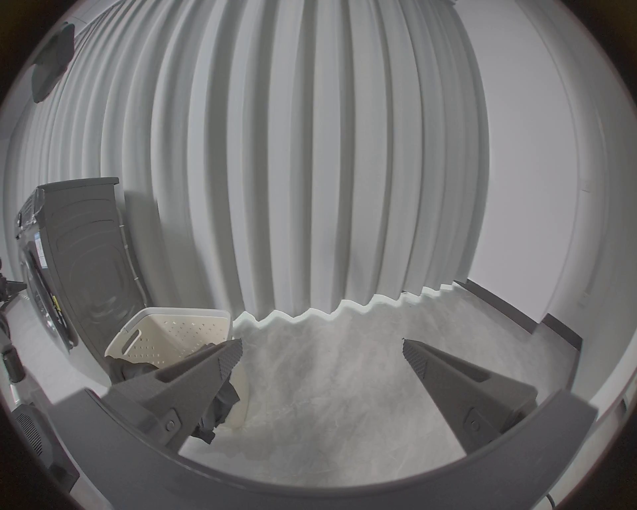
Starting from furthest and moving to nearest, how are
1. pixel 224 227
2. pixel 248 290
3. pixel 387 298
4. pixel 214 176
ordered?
pixel 387 298, pixel 248 290, pixel 224 227, pixel 214 176

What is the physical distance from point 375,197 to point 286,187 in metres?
0.433

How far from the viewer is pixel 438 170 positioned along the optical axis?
0.821m

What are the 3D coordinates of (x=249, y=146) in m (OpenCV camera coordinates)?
(-0.286, -0.450, 0.615)

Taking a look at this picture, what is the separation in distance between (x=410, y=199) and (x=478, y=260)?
898 millimetres

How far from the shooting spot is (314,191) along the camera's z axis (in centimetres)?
78.7

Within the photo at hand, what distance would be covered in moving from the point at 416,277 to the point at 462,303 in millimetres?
458

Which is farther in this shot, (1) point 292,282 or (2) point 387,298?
(2) point 387,298

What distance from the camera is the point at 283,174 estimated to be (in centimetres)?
69.7

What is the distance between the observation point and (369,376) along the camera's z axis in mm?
604

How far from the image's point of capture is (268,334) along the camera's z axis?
0.833 meters

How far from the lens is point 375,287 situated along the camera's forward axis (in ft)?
3.481

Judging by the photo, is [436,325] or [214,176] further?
[436,325]

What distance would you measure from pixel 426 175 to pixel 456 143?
13.62 inches

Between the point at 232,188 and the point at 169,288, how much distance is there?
66.4 cm

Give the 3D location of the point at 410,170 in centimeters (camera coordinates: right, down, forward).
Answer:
(48.9, -45.1, 80.2)

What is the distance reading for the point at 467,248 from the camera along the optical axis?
1110 millimetres

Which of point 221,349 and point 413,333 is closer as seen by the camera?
point 221,349

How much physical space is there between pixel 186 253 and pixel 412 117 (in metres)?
1.361

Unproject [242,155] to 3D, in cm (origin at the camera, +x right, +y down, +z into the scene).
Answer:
(-31.2, -40.3, 61.0)

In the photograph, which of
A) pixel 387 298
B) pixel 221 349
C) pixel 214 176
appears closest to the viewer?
pixel 221 349

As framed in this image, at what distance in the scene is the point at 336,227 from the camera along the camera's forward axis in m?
0.798

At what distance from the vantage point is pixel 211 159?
601 millimetres
